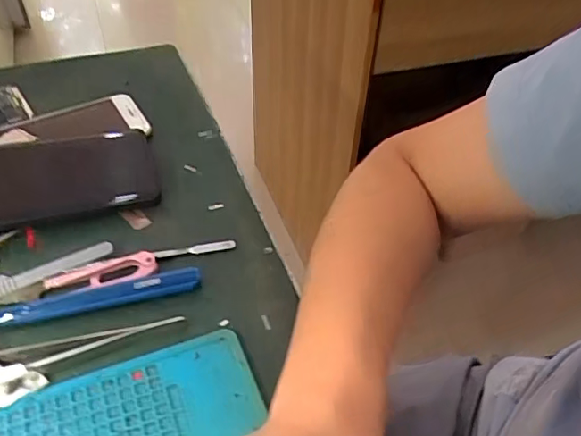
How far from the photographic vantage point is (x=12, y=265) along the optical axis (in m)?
0.35

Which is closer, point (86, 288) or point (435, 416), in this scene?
point (86, 288)

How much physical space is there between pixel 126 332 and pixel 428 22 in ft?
2.09

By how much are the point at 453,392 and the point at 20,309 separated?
0.42 metres

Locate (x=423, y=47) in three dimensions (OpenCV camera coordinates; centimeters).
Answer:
(19.4, -24.9, 77.9)

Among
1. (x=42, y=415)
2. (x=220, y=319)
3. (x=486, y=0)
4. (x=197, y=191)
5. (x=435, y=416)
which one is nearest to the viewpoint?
(x=42, y=415)

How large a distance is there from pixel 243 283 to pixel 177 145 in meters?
0.15

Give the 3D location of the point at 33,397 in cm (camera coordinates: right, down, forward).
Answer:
(-13.8, 9.6, 28.5)

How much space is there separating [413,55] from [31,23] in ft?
6.50

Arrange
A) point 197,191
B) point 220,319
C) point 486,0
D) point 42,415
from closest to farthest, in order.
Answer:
point 42,415
point 220,319
point 197,191
point 486,0

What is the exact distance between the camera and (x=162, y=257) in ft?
1.16

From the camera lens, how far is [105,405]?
0.28 meters

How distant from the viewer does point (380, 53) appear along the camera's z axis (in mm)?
737

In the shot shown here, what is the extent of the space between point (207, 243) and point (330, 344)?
0.457ft

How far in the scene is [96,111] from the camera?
465mm

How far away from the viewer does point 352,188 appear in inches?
13.69

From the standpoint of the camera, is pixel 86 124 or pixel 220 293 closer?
pixel 220 293

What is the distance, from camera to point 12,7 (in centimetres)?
204.5

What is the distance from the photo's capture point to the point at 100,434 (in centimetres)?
27.3

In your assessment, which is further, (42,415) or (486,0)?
(486,0)

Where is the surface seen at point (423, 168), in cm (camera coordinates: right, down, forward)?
(8.7, -3.2, 34.9)

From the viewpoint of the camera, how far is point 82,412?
28.1 centimetres

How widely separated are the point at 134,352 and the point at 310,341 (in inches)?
4.25
